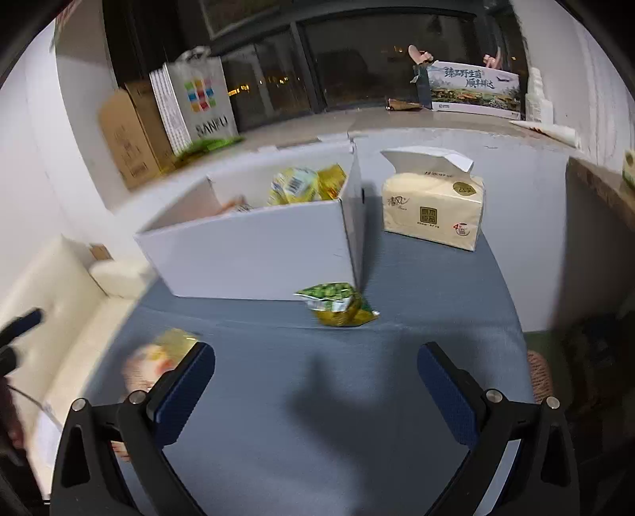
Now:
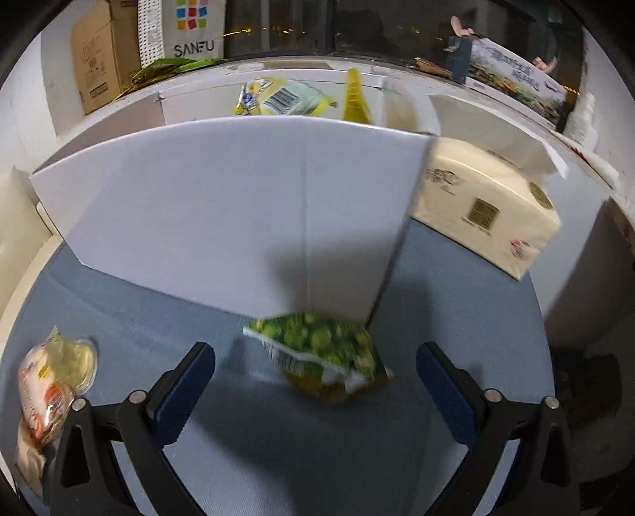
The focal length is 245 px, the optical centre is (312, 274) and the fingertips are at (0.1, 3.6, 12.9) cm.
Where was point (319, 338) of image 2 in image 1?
[329, 291]
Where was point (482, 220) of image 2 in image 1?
[429, 219]
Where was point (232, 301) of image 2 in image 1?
[283, 293]
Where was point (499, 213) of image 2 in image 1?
[437, 211]
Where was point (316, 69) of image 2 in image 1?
[311, 145]
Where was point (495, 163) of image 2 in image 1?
[428, 180]
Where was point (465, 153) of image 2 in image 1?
[408, 181]
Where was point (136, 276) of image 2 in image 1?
[225, 291]
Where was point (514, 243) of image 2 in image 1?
[456, 226]
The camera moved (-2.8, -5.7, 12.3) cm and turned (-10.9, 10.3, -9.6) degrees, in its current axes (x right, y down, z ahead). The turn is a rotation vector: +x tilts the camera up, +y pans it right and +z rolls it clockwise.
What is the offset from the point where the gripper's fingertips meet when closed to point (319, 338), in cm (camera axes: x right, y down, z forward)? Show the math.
Same point in image 1: (329, 291)
Lens distortion: small
Corrected for the turn = (329, 291) rotated by (10.9, -10.3, 9.6) degrees = (286, 243)
Parallax in y = 243 − 338 = -95 px
Pixels from centre = 243 − 274 = -31 px
Depth = (focal length × move down − pixels from centre × move ahead) / parallax = (245 × (-5.7) − (-31) × 12.3) / (-95) = (-1396.5 − (-381.3)) / (-95) = -1015.2 / (-95) = 10.7 cm
Right of the camera = (x − centre x) × depth / focal length = (319 − 312) × 10.7 / 245 = 0.3 cm
Down from the camera = (y − centre y) × depth / focal length = (338 − 274) × 10.7 / 245 = 2.8 cm
Offset = (right, down, depth) − fingertips = (0.3, 2.8, 10.7) − (0.1, 3.6, 12.9) = (0.2, -0.8, -2.2) cm
Would the fingertips close on that exact spot? maybe
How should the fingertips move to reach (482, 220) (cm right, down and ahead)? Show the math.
Same point in image 1: (429, 219)
Lens distortion: too large to triangulate
Estimated depth ≈ 16.2 cm
Right of the camera ≈ 13.9 cm
Down from the camera ≈ -4.5 cm
Offset = (right, down, depth) − fingertips = (13.9, -4.5, 16.2) − (0.1, 3.6, 12.9) = (13.8, -8.1, 3.3) cm
Would the fingertips close on that exact spot? no
